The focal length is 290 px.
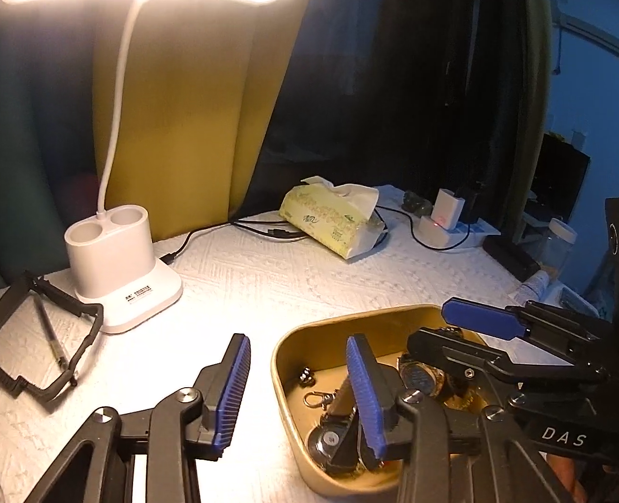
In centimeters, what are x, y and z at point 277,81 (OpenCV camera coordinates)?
(-3.7, -20.8, 30.9)

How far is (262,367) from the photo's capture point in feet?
0.695

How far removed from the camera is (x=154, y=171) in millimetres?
278

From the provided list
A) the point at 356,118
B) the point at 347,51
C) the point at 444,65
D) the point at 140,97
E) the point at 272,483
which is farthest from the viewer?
the point at 444,65

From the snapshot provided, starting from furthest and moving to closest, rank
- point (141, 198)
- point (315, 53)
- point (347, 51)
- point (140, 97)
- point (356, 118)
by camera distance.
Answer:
1. point (356, 118)
2. point (347, 51)
3. point (315, 53)
4. point (141, 198)
5. point (140, 97)

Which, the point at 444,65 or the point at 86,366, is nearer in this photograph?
the point at 86,366

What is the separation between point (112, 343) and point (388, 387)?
0.730 ft

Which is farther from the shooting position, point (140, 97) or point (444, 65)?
point (444, 65)

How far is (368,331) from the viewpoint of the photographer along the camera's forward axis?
21.0cm

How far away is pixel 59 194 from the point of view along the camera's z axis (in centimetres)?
22.0

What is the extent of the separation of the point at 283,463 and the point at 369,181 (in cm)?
59.6

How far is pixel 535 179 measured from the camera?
1.268 m

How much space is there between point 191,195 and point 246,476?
0.305 m

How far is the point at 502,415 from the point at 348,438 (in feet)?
0.319

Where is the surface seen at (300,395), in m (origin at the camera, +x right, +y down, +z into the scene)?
(-0.006, 0.102, 0.188)

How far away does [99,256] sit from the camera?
0.672ft

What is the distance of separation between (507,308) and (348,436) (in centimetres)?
12.7

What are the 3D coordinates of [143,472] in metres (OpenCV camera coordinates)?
(-0.100, 0.134, 0.116)

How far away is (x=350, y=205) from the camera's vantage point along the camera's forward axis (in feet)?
1.220

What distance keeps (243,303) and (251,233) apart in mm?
142

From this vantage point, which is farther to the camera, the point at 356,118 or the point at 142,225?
the point at 356,118

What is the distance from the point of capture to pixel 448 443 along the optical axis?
5.4cm

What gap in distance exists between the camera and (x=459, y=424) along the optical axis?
6.5cm
